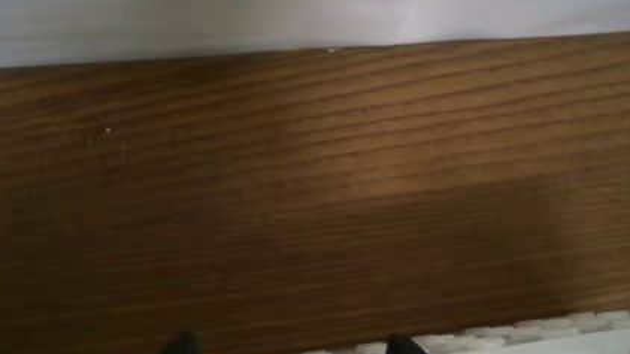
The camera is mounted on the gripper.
lens-to-spot at x=272, y=284 distance (inches): 8.3
the spot at x=276, y=314 depth estimate (inches): 8.2
the spot at x=135, y=64 depth (inches): 9.3
camera range to the spot at x=281, y=190 (inches): 8.8
